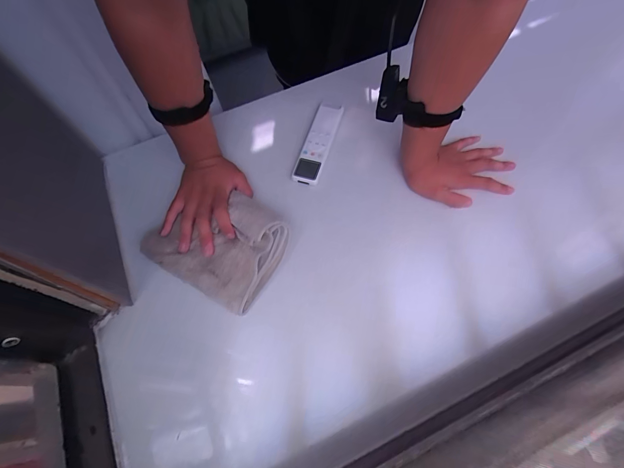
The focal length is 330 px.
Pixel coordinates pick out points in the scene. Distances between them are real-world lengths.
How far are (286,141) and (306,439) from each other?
1.495 ft

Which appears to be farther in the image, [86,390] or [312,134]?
[312,134]

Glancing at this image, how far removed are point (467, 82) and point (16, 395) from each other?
82.1cm

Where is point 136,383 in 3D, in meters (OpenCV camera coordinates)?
(-0.231, 0.196, 0.429)

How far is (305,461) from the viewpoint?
37.0 cm

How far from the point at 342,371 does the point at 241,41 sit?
1.384m

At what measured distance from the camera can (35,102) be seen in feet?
1.520

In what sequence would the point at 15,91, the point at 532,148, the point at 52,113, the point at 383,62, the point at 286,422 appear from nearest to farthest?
the point at 286,422
the point at 15,91
the point at 52,113
the point at 383,62
the point at 532,148

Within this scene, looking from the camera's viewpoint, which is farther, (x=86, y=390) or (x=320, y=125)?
(x=320, y=125)

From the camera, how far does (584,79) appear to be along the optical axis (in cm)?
167.3

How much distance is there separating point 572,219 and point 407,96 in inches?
65.57

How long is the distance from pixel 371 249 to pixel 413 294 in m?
0.090

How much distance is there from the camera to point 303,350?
43.6 cm

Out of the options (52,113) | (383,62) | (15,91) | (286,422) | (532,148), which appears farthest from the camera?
(532,148)

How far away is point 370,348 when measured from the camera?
1.430 ft

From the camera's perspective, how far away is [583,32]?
161.0cm

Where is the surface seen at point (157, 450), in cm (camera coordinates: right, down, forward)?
(-18.5, 25.9, 39.1)

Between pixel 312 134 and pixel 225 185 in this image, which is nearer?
pixel 225 185

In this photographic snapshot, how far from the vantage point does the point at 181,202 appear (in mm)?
506

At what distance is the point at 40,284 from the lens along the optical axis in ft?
1.147

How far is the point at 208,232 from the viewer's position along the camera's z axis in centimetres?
47.9

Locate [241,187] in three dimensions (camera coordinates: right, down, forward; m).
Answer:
(-0.113, -0.074, 0.519)

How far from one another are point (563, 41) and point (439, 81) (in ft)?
6.172
